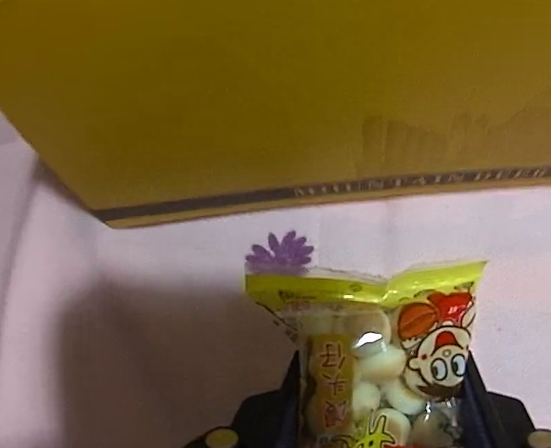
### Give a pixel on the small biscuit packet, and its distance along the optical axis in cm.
(373, 366), 9.7 cm

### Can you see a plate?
no

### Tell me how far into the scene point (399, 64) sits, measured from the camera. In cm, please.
10.1 cm

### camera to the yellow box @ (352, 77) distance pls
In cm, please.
10.6 cm

